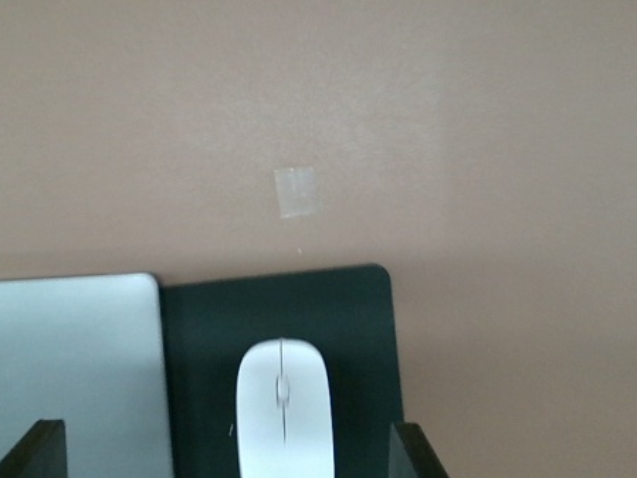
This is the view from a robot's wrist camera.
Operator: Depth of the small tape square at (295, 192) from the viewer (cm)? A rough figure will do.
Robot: 34 cm
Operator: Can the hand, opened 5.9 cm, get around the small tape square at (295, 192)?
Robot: yes
